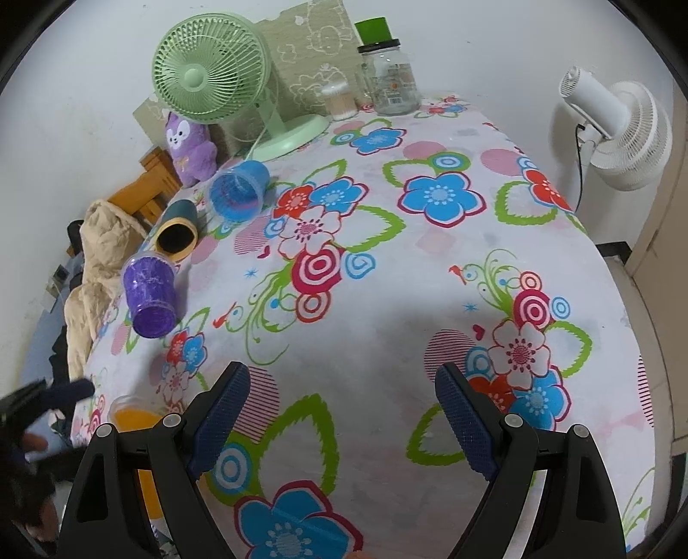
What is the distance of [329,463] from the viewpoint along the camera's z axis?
0.422 feet

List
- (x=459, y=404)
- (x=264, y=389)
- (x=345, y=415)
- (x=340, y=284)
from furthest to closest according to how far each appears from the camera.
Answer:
1. (x=340, y=284)
2. (x=264, y=389)
3. (x=345, y=415)
4. (x=459, y=404)

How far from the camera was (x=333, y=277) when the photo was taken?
20.6 centimetres

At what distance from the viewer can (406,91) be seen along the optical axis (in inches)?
13.09

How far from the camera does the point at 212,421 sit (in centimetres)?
7.4

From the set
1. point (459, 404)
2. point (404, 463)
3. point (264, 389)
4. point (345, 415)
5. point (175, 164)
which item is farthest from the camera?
point (175, 164)

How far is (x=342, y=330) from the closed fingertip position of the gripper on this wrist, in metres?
0.049

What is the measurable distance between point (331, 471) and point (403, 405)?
0.185 feet

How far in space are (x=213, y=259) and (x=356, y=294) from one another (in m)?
0.196

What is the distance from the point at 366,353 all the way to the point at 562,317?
0.431 ft

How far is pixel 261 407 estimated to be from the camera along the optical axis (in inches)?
6.41

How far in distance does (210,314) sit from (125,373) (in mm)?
167

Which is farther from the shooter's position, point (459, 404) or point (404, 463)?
point (404, 463)

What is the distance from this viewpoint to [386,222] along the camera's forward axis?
22.1 cm

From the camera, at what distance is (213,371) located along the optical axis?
0.638 ft

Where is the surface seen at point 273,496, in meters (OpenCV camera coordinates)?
(-0.042, 0.124, 0.124)

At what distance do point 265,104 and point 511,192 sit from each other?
0.439 meters

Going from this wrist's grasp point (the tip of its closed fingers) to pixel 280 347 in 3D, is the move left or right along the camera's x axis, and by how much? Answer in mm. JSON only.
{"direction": "left", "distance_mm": 46}

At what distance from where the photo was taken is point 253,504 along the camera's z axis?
122mm

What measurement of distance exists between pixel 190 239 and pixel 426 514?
41.0cm

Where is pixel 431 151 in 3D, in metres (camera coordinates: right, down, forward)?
(0.107, -0.170, 0.270)

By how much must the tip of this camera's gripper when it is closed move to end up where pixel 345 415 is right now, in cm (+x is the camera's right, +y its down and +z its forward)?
(0.1, 3.4, 1.4)

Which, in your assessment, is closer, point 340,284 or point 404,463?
point 404,463

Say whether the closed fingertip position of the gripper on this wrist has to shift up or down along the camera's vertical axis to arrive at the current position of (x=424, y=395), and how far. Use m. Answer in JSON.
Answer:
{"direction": "down", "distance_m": 0.020}

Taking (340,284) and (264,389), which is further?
(340,284)

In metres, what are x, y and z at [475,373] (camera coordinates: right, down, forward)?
(0.075, 0.045, 0.130)

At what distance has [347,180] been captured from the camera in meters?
0.285
